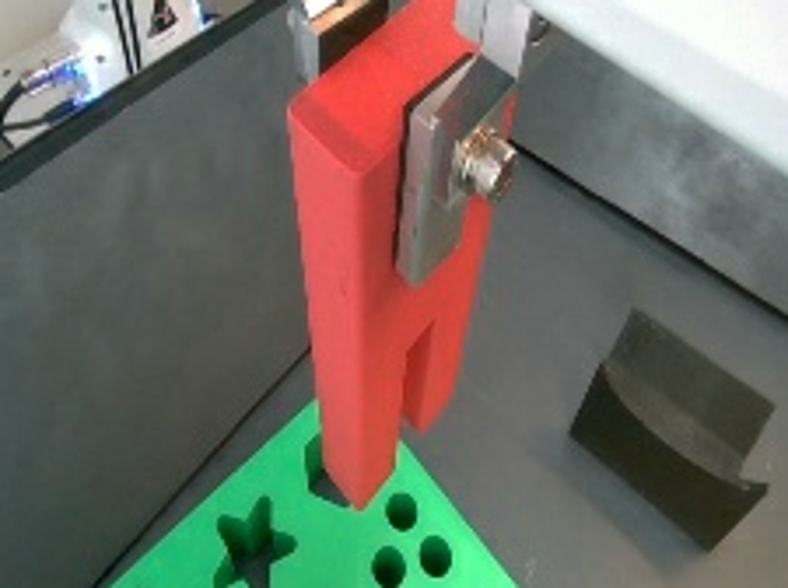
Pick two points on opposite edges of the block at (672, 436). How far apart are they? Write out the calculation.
Actual size ≈ 11.2 cm
Opposite edges: (635, 487), (723, 369)
Size in pixels = √((723 - 635)² + (487 - 369)²) = 147 px
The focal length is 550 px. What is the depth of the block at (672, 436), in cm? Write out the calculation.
Depth = focal length · actual size / size in pixels = 550 · 11.2 / 147 = 41.9 cm
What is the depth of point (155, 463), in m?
0.42
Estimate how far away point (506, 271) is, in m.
0.56
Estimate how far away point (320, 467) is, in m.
0.44
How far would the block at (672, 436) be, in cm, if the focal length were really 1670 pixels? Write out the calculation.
Depth = focal length · actual size / size in pixels = 1670 · 11.2 / 147 = 127.2 cm
